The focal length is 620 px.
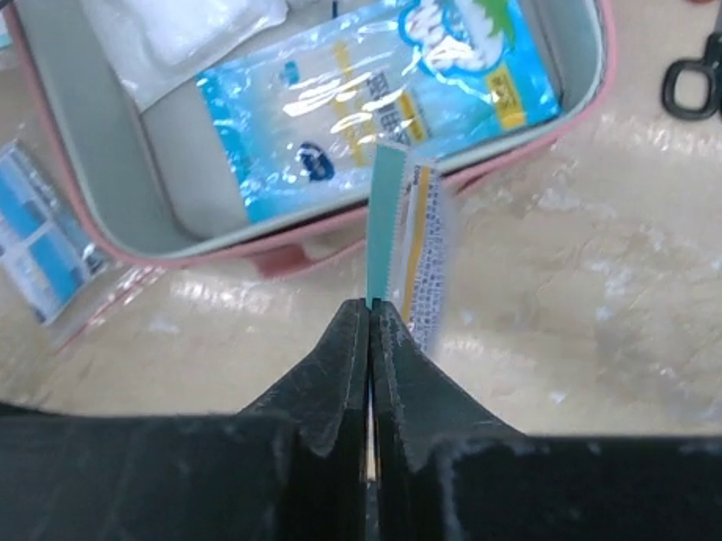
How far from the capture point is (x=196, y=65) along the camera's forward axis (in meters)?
0.34

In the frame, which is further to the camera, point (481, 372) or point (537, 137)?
point (481, 372)

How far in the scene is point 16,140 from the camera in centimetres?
37.4

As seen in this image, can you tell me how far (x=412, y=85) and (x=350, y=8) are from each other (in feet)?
0.18

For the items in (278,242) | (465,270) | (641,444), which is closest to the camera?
(641,444)

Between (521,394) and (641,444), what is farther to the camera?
(521,394)

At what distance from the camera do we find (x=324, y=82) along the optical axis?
0.33m

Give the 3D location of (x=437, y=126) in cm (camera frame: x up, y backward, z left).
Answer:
(7.6, -32.2, -4.0)

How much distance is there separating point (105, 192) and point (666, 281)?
30.1 cm

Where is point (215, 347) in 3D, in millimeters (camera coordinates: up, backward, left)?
(-46, -377, 87)

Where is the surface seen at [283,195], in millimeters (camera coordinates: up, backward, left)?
(42, -345, 43)

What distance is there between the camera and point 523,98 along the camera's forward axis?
0.32m

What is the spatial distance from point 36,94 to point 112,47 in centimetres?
6.9

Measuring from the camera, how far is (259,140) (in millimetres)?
342

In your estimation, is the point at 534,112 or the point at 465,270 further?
the point at 465,270

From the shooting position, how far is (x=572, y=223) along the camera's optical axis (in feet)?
1.12

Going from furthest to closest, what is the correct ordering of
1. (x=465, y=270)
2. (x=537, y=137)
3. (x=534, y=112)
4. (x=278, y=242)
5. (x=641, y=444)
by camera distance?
(x=465, y=270)
(x=534, y=112)
(x=278, y=242)
(x=537, y=137)
(x=641, y=444)

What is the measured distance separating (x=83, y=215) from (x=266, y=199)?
96 mm

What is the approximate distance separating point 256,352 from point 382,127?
153 mm

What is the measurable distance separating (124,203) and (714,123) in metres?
0.32

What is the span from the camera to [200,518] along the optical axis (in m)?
0.03

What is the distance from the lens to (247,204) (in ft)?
1.15

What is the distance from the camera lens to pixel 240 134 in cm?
34.4
